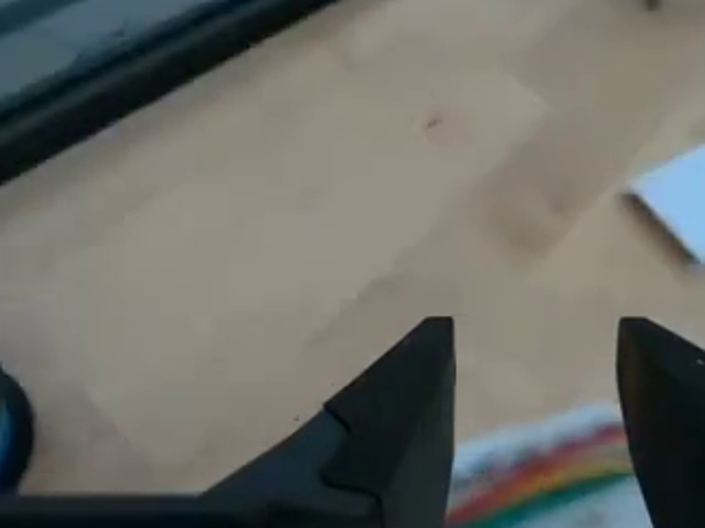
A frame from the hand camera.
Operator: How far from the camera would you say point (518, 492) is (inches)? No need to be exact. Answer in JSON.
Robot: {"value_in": 9}
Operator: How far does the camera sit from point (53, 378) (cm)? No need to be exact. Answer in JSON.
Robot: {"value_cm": 25}
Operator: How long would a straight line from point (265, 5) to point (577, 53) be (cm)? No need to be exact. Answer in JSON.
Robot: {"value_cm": 16}
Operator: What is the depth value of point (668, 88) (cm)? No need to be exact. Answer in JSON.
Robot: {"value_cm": 36}
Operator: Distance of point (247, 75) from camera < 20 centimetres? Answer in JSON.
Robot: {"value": false}
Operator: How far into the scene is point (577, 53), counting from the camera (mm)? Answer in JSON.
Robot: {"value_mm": 364}
